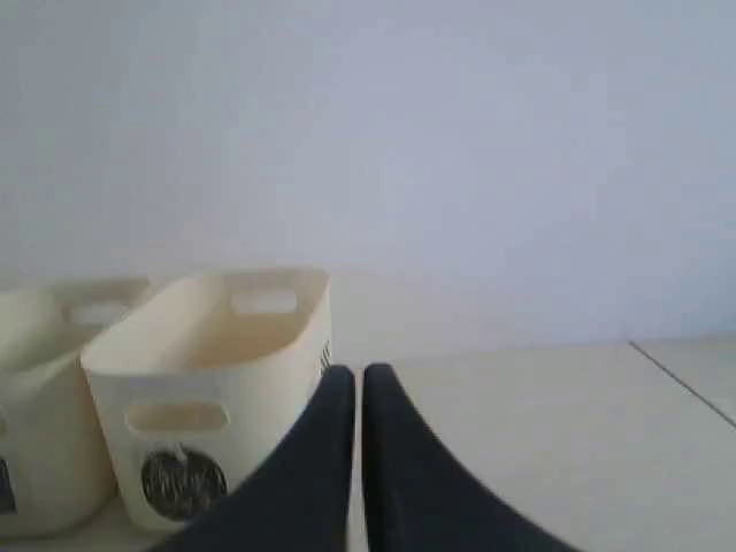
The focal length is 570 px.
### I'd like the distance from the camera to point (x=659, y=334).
Close to 71.8 centimeters.

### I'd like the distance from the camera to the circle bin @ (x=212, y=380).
Close to 40.7 centimeters.

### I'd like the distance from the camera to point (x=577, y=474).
Close to 48.7 centimeters.

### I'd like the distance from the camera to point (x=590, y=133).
Close to 64.3 centimeters.

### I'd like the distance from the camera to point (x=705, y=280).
Close to 69.8 centimeters.

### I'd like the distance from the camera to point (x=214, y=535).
Close to 6.1 centimeters.

